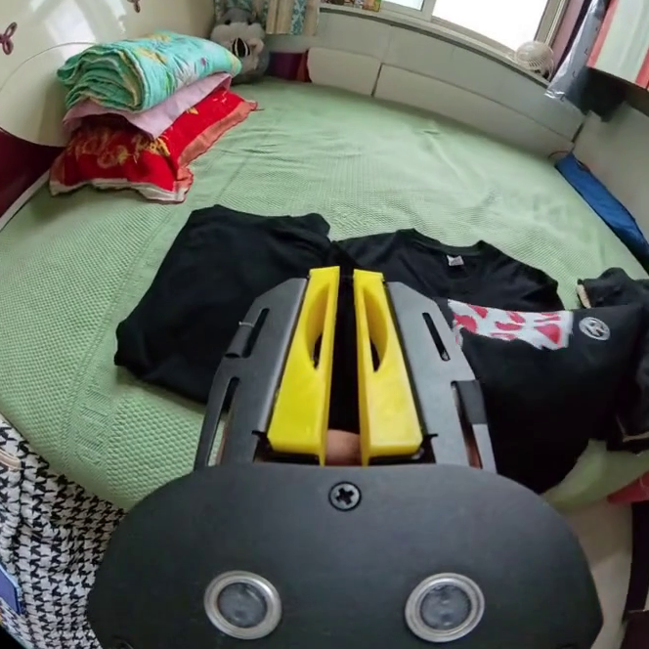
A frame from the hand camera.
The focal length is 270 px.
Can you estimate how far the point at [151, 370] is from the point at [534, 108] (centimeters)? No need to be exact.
192 cm
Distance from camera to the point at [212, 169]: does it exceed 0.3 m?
yes
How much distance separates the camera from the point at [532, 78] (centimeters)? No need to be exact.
78 cm
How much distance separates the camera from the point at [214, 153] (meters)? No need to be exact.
0.57 m
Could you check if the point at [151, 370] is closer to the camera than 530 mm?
yes
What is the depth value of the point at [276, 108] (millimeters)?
782 mm
